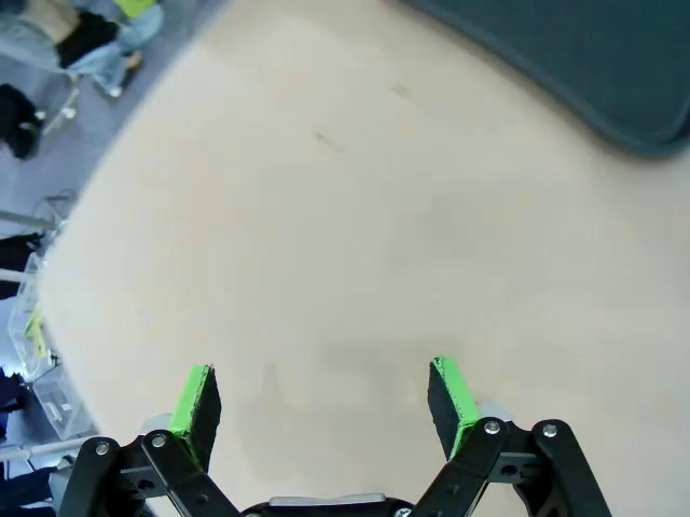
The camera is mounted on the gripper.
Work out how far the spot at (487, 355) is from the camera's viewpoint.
About 20.1 cm
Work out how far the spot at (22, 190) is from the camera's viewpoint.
About 195.1 cm
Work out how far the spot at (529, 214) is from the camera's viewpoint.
About 19.8 cm
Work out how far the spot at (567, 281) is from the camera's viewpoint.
About 18.9 cm
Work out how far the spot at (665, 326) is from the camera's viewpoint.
About 16.5 cm
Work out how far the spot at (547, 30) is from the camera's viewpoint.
About 18.9 cm
